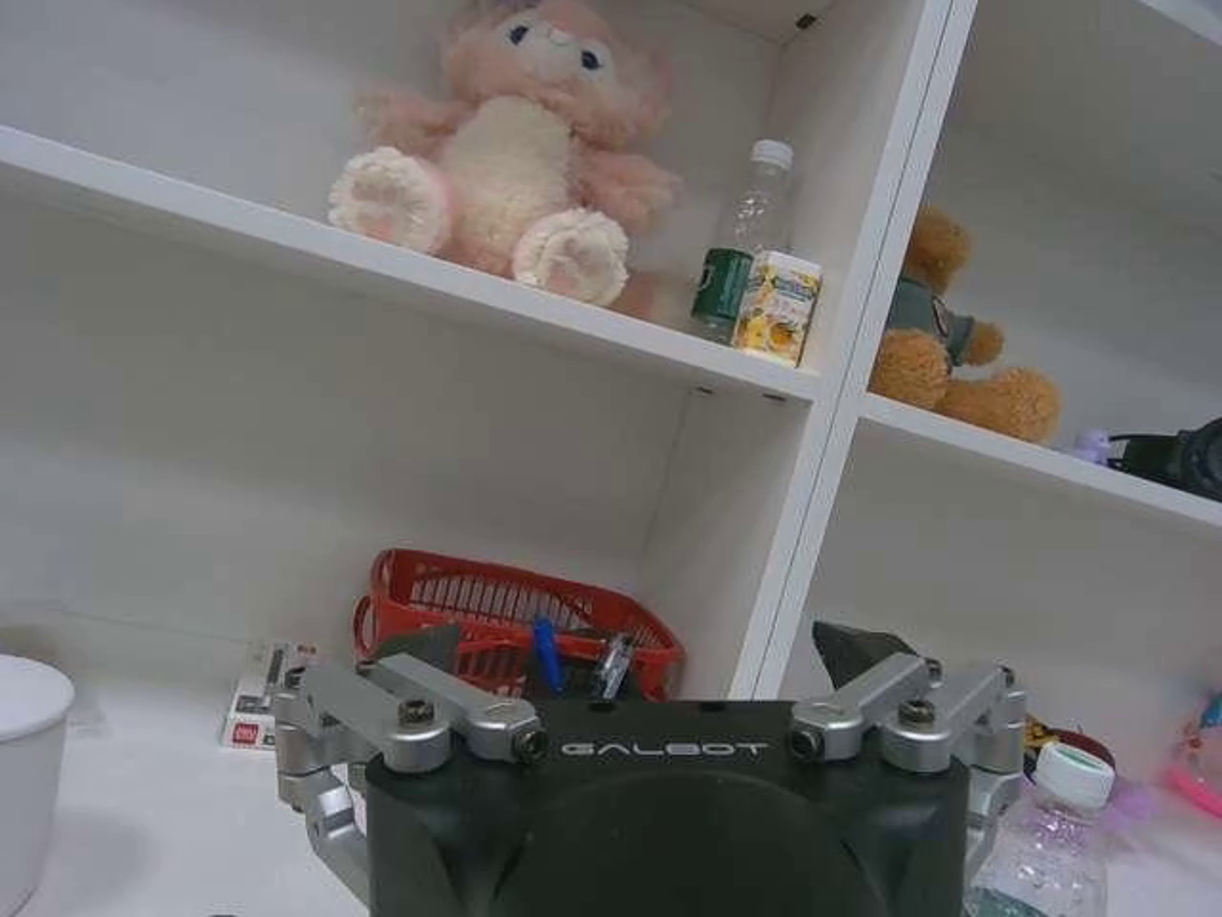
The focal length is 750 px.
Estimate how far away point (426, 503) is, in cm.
69.5
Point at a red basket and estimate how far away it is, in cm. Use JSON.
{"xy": [417, 591], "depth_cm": 68.6}
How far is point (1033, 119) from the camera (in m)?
0.718
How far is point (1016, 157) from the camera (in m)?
0.793
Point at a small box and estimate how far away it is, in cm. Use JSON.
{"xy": [783, 285], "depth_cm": 53.1}
